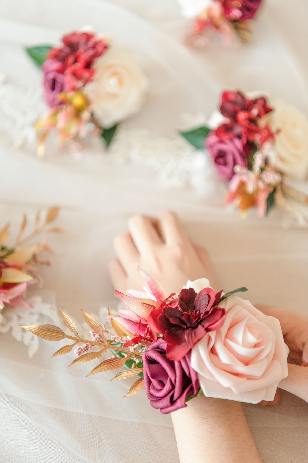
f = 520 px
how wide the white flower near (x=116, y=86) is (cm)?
Best guess: 8.6 centimeters.
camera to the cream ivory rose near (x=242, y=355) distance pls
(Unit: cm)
About 34.2 centimeters.
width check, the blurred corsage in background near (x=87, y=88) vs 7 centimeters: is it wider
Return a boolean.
true
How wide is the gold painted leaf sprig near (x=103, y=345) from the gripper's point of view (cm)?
About 4.4 centimeters.
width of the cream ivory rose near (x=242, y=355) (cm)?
Close to 6.3 centimeters.
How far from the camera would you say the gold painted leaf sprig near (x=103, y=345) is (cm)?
About 36.7 centimeters from the camera.
